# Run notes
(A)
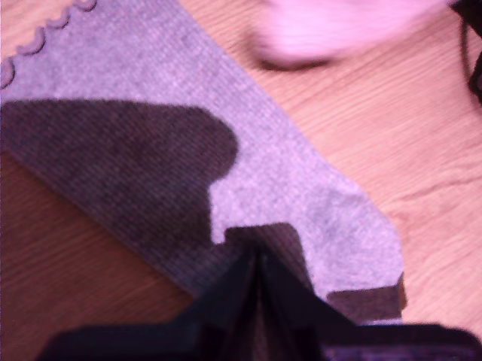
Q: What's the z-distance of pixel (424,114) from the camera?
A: Approximately 0.165m.
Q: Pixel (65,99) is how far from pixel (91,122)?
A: Approximately 0.012m.
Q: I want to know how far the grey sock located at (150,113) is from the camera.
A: Approximately 0.133m.
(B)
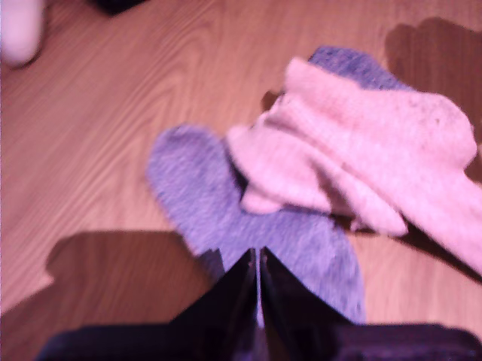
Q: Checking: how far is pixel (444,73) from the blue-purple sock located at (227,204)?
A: Approximately 0.264m.
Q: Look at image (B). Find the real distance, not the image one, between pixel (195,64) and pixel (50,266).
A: Approximately 0.207m.
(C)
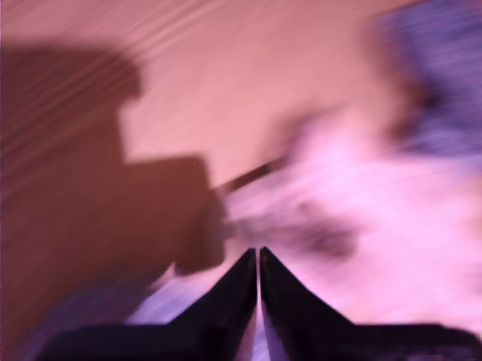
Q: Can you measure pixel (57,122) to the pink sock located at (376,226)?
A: Approximately 0.216m.
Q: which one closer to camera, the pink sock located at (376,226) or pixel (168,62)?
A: Pixel (168,62).
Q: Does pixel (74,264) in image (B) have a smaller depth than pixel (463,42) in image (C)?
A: Yes.
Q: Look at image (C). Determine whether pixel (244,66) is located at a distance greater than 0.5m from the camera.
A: No.
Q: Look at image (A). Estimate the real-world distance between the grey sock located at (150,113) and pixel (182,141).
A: Approximately 0.016m.
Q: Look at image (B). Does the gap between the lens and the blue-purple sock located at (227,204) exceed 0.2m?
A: Yes.
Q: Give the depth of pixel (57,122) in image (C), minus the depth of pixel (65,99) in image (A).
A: 0.059m.
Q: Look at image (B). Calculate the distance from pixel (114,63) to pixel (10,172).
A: Approximately 0.130m.
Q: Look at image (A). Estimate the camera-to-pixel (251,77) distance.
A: Approximately 0.143m.
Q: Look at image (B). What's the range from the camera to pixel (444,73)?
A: Approximately 0.340m.
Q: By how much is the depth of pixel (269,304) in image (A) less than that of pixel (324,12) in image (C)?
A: 0.150m.
